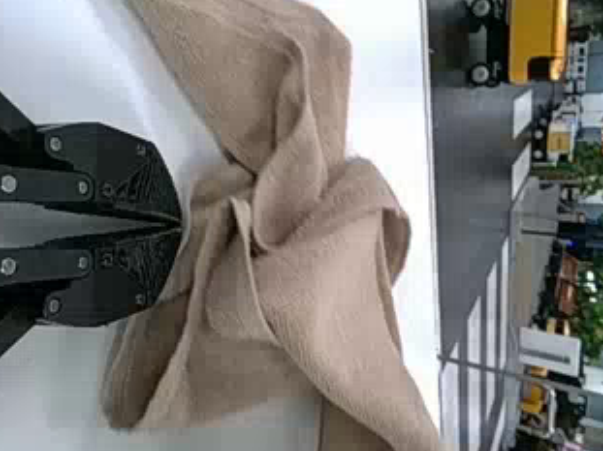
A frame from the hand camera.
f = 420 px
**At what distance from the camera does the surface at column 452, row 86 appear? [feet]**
10.9

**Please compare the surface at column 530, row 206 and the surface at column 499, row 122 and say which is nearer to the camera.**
surface at column 499, row 122

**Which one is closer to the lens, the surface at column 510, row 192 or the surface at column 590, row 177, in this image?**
surface at column 510, row 192

